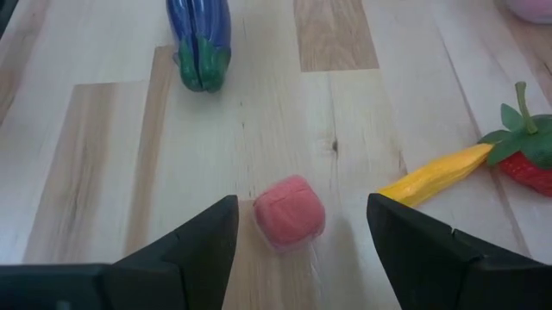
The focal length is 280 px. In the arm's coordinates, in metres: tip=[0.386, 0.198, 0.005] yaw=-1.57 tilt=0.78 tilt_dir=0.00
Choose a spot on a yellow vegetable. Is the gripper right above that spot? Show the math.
Yellow vegetable: pixel (435, 175)
Spot straight below the gripper: (304, 204)
Offset right in the image ≈ 0.061 m
Offset up in the image ≈ 0.016 m
Image right, in the arm's axes = (cos(yaw), sin(yaw)) = (cos(-1.57), sin(-1.57)) = (0.001, -1.000)
Image up, in the arm's axes = (-sin(yaw), cos(yaw)) = (1.000, 0.001)
Move = offset right × image right + offset up × image up = 0.061 × (0.001, -1.000) + 0.016 × (1.000, 0.001) = (0.016, -0.061) m
Target = tip + move = (0.386, 0.198) + (0.016, -0.061) = (0.402, 0.137) m
Distance to move = √(0.016² + (-0.061)²) = 0.063 m
Lined up (within 0.02 m)? 0.063 ≥ 0.02, so no
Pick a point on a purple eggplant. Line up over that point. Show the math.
Purple eggplant: pixel (199, 39)
Spot straight below the gripper: (304, 204)
Offset right in the image ≈ -0.048 m
Offset up in the image ≈ 0.080 m
Image right, in the arm's axes = (cos(yaw), sin(yaw)) = (cos(-1.57), sin(-1.57)) = (0.001, -1.000)
Image up, in the arm's axes = (-sin(yaw), cos(yaw)) = (1.000, 0.001)
Move = offset right × image right + offset up × image up = -0.048 × (0.001, -1.000) + 0.080 × (1.000, 0.001) = (0.080, 0.048) m
Target = tip + move = (0.386, 0.198) + (0.080, 0.048) = (0.466, 0.246) m
Distance to move = √(0.080² + 0.048²) = 0.093 m
Lined up before moving (within 0.02 m)? 0.093 ≥ 0.02, so no
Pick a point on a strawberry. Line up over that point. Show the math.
Strawberry: pixel (528, 164)
Spot straight below the gripper: (304, 204)
Offset right in the image ≈ 0.095 m
Offset up in the image ≈ 0.017 m
Image right, in the arm's axes = (cos(yaw), sin(yaw)) = (cos(-1.57), sin(-1.57)) = (0.001, -1.000)
Image up, in the arm's axes = (-sin(yaw), cos(yaw)) = (1.000, 0.001)
Move = offset right × image right + offset up × image up = 0.095 × (0.001, -1.000) + 0.017 × (1.000, 0.001) = (0.017, -0.095) m
Target = tip + move = (0.386, 0.198) + (0.017, -0.095) = (0.403, 0.103) m
Distance to move = √(0.017² + (-0.095)²) = 0.097 m
Lined up before moving (within 0.02 m)? 0.097 ≥ 0.02, so no
